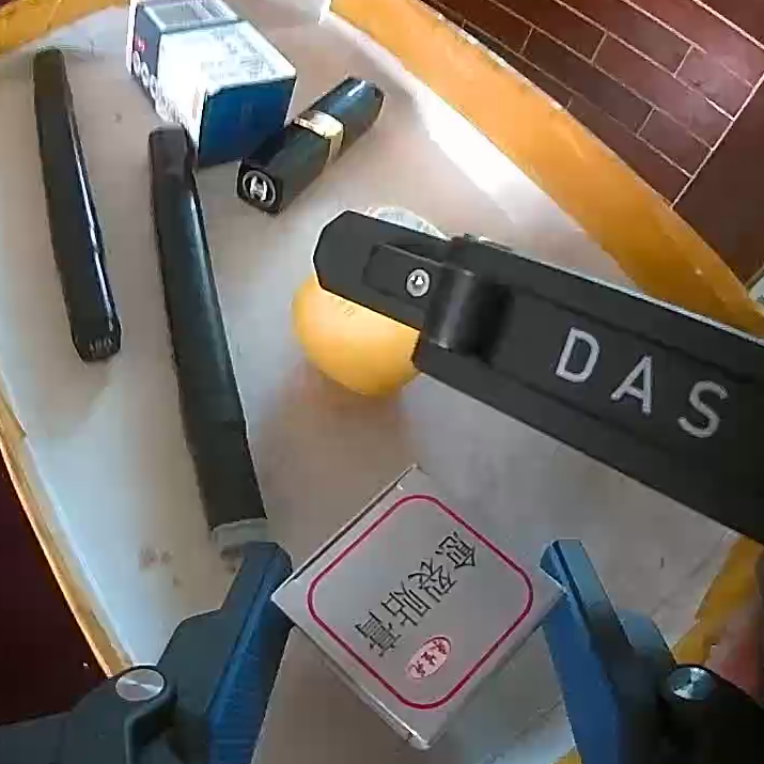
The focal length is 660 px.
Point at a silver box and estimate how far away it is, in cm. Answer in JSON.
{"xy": [421, 606], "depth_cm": 9.7}
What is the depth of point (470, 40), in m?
0.226
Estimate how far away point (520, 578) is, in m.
0.100
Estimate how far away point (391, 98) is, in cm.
26.1
